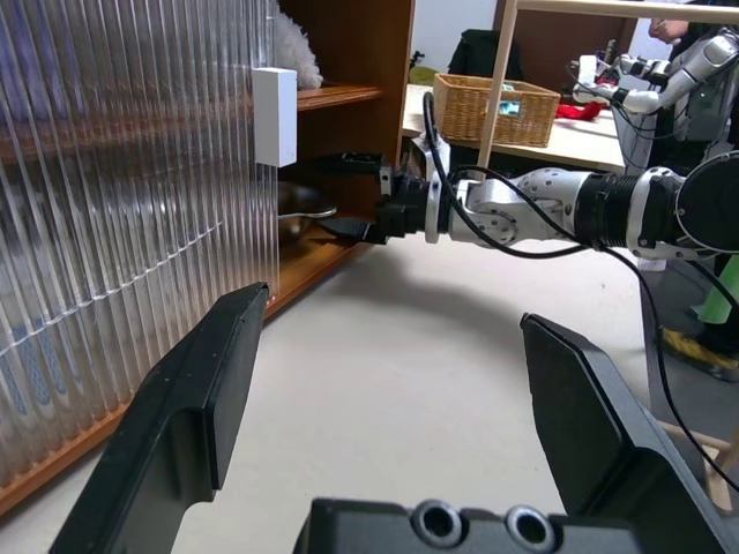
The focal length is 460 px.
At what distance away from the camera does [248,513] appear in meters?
0.217

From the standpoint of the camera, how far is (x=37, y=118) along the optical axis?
6.39 inches

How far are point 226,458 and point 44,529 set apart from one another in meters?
0.192

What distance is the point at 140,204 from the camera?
21.2 cm

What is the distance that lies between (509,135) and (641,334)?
76.0cm

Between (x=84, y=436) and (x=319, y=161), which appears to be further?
(x=319, y=161)

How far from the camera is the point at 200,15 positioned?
20.9 centimetres

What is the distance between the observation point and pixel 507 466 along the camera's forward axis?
9.86 inches

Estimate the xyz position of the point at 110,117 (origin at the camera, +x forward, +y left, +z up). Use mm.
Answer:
(186, 108, 67)

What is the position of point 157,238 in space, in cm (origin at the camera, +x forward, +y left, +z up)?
(22.8, 10.7, 2.0)

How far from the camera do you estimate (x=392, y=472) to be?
24.4cm

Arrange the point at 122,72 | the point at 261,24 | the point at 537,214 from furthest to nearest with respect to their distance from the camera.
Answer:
the point at 537,214, the point at 261,24, the point at 122,72

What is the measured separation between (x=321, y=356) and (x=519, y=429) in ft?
0.460

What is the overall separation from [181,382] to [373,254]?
1.306ft

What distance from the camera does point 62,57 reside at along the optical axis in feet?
0.537

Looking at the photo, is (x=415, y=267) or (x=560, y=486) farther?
(x=415, y=267)

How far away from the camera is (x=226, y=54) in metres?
0.229

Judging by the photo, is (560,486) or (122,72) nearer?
(560,486)

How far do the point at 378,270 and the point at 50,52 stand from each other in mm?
312

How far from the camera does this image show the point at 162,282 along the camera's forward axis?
0.238 metres

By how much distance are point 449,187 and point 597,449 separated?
335 mm

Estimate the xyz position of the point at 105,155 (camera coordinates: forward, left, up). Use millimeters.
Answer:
(189, 111, 52)

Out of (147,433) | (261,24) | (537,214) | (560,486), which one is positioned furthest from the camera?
(537,214)
